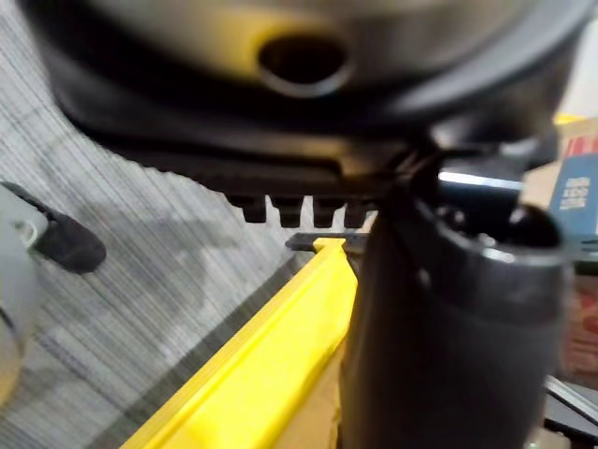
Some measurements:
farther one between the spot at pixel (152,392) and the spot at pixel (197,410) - the spot at pixel (152,392)
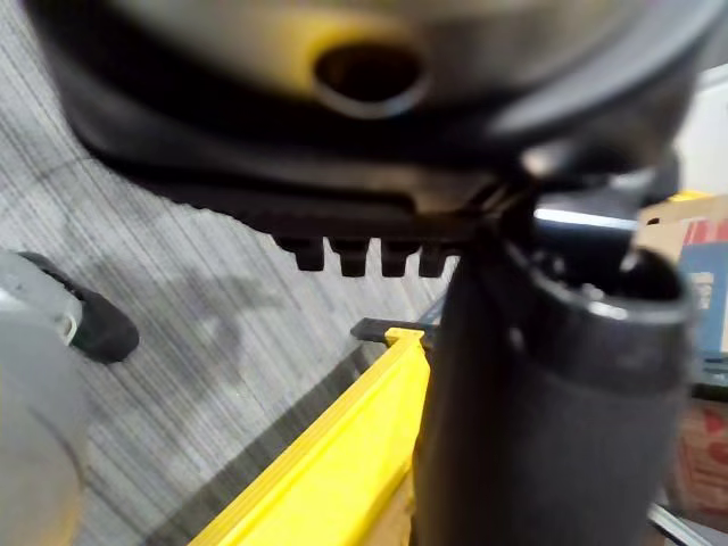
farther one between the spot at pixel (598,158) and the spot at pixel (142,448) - the spot at pixel (142,448)
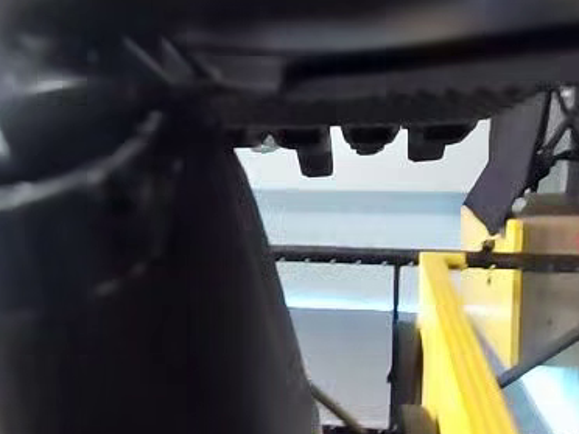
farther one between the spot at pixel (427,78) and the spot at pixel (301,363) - the spot at pixel (301,363)
